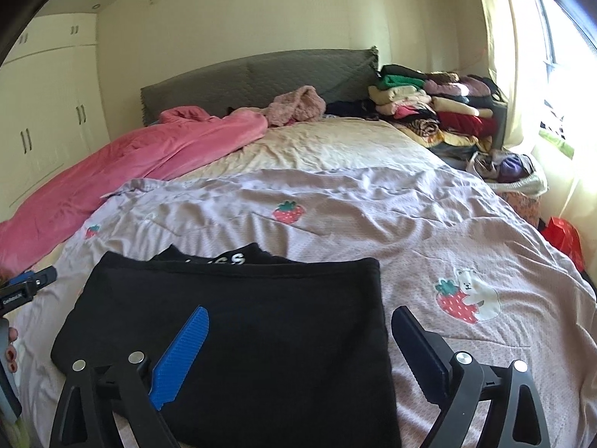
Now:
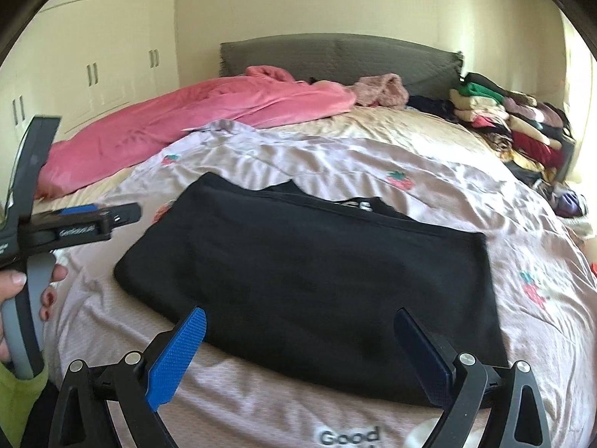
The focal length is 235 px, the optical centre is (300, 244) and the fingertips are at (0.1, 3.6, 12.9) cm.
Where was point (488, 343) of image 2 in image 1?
[370, 398]
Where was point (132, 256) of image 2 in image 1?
[59, 343]
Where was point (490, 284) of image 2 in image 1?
[379, 321]
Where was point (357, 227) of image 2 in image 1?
[224, 286]
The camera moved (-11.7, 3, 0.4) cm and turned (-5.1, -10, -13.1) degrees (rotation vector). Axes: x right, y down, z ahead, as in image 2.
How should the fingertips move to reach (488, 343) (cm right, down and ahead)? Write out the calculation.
Same point in image 1: (370, 398)
Lens distortion: too large to triangulate
Depth ≈ 14.6 cm
Right of the camera ≈ 17.1 cm
Down from the camera ≈ 9.0 cm
From the fingertips = (right, down, depth) − fingertips = (17.1, 9.0, 14.6) − (0.1, 3.6, 12.9) = (17.0, 5.4, 1.7) cm
If I closed now, would that point be between the fingertips? no
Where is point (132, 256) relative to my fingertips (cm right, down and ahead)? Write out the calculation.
Same point in image 1: (59, 343)
Lens distortion: too large to triangulate
Depth ≈ 22.2 cm
Right of the camera ≈ -19.6 cm
Down from the camera ≈ 1.4 cm
From the fingertips = (right, down, depth) − fingertips = (-19.6, 1.4, 22.2) − (0.1, 3.6, 12.9) = (-19.7, -2.2, 9.3) cm
If I closed now, would that point be between the fingertips? no
